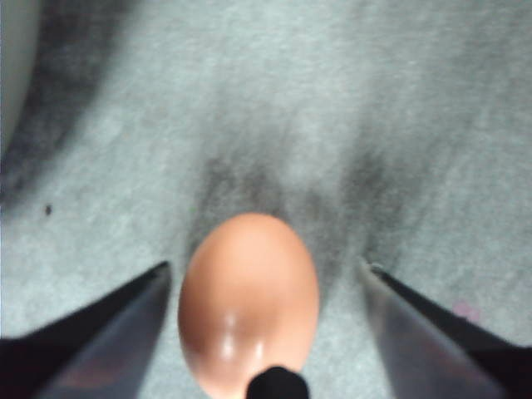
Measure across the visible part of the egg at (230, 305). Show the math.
Actual size ≈ 4.2 cm
Opposite edges: (179, 305), (318, 305)
Apparent size = 318 - 179 = 139 px
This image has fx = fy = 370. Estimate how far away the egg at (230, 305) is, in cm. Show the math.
Depth = focal length * actual size / apparent size = 370 * 4.2 / 139 = 11.2 cm
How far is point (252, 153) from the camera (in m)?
0.137
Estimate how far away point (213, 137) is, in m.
0.138
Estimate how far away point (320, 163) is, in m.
0.135
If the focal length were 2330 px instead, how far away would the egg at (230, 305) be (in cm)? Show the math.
Depth = focal length * actual size / apparent size = 2330 * 4.2 / 139 = 70.4 cm
